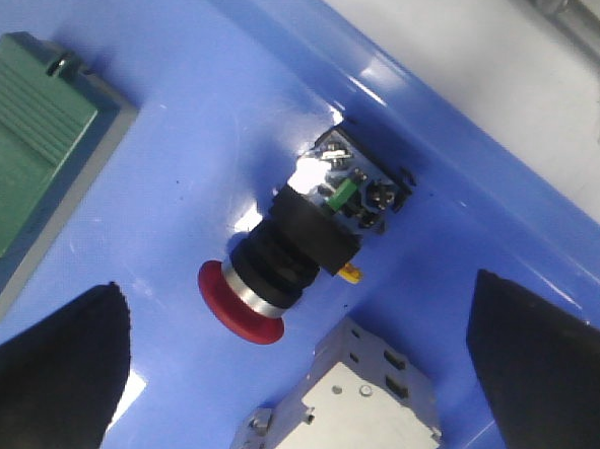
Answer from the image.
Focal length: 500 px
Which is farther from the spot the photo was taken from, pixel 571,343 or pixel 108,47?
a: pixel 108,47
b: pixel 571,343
a: pixel 108,47
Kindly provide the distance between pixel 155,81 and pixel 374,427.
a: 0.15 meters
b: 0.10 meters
a: 0.15 meters
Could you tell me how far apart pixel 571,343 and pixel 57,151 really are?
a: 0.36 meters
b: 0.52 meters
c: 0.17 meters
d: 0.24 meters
c: 0.17 meters
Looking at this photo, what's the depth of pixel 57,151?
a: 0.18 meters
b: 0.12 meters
a: 0.18 meters
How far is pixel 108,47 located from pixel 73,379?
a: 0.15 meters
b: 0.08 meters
a: 0.15 meters
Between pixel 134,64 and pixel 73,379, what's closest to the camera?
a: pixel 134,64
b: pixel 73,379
b: pixel 73,379
